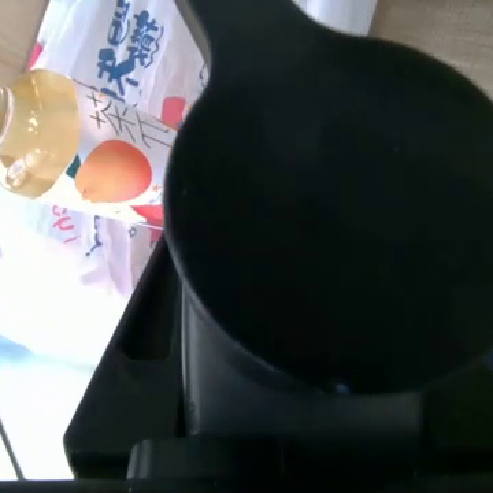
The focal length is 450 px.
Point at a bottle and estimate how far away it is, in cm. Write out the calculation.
Position in the image: (76, 148)
Edge pixels: (32, 198), (68, 78)
Apparent size = sqrt((68 - 32)**2 + (198 - 78)**2) = 125 px
Real size ~ 6.6 cm
Distance from the camera = focal length * real size / apparent size = 450 * 6.6 / 125 = 23.8 cm
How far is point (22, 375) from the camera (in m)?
2.161
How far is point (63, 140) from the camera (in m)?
0.228
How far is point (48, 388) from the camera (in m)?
1.961
